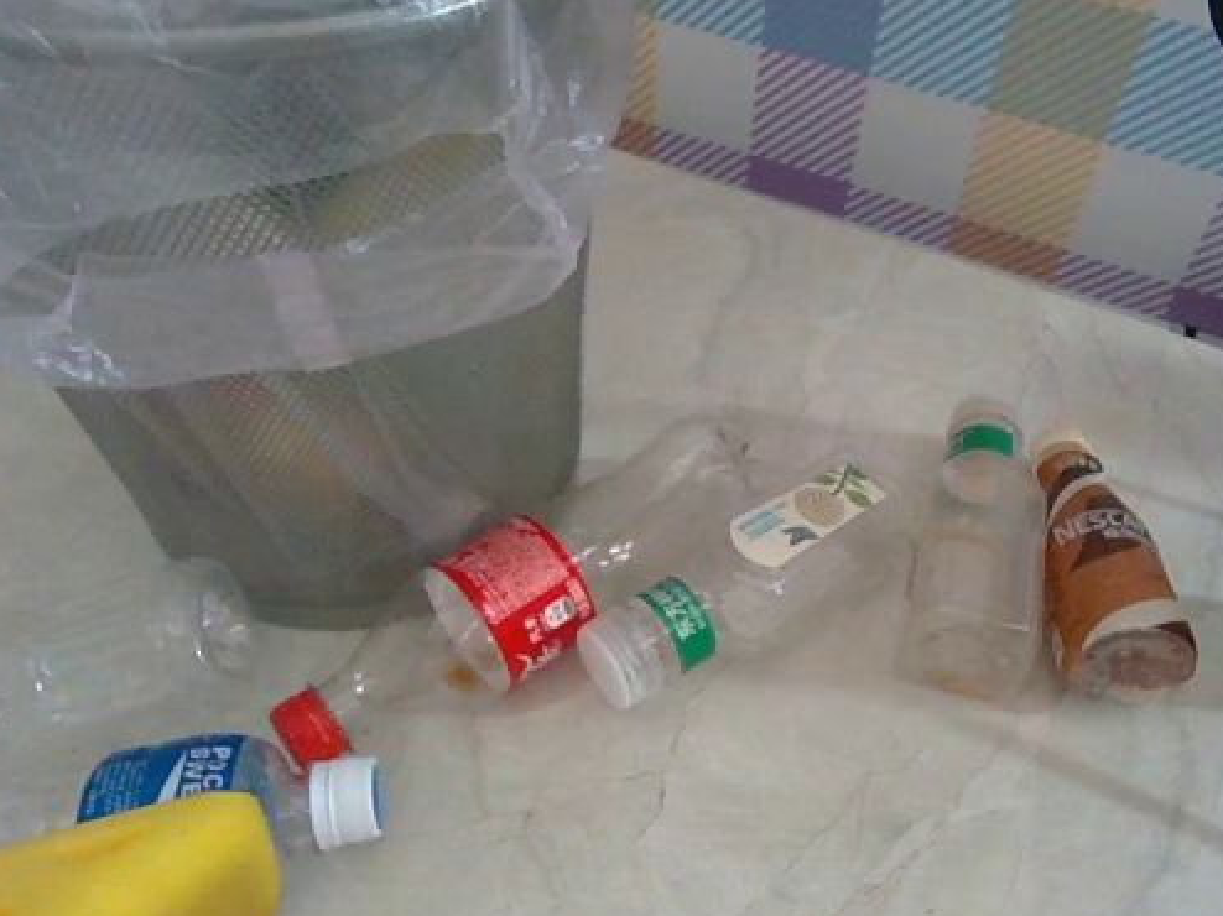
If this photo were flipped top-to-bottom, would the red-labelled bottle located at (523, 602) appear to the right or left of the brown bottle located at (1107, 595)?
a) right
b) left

b) left

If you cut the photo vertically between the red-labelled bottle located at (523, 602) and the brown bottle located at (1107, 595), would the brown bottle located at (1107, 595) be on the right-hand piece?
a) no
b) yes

b) yes

